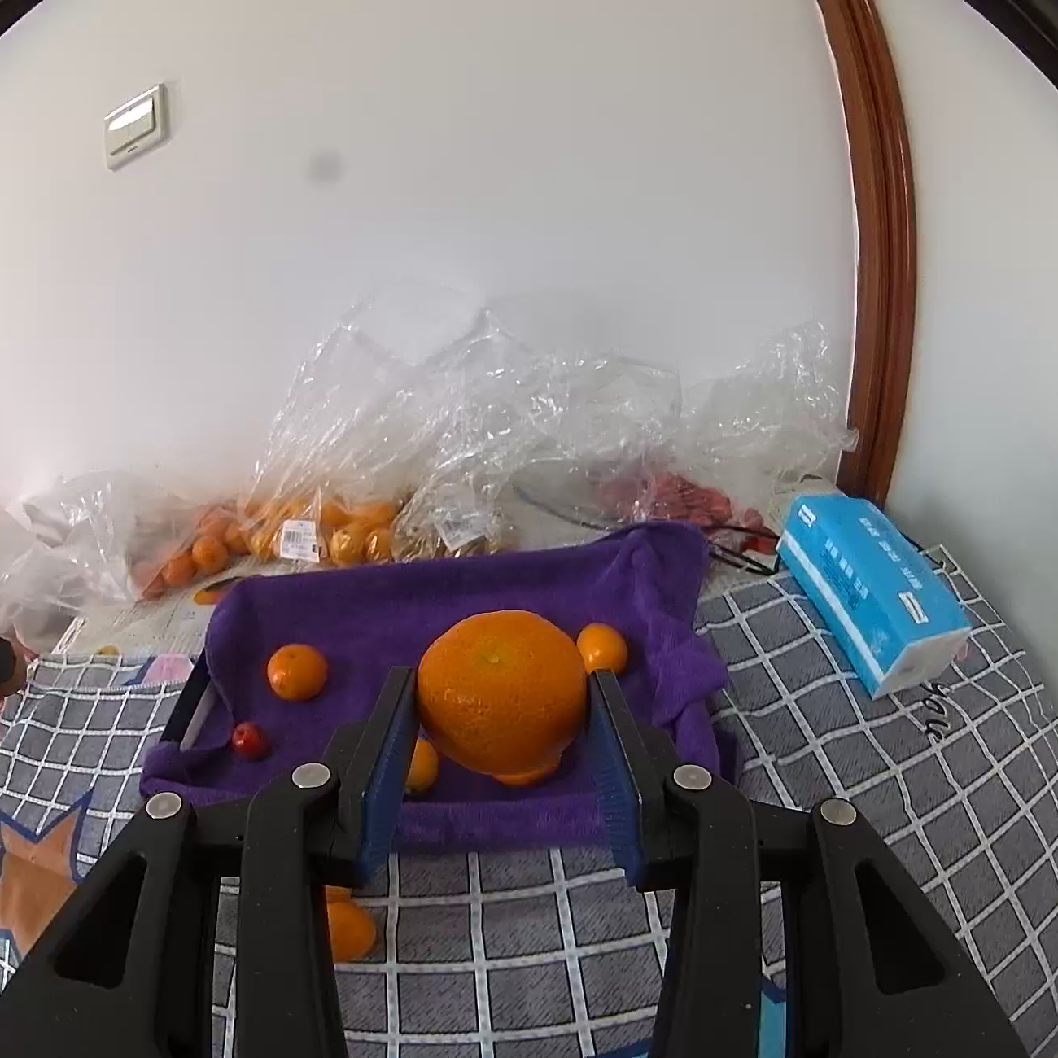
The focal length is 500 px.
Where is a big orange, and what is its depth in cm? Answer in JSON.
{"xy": [503, 690], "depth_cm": 10.1}
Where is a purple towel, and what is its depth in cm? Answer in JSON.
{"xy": [461, 599], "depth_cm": 37.9}
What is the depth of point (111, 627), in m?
0.400
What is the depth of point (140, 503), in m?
0.365
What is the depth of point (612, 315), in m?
0.441
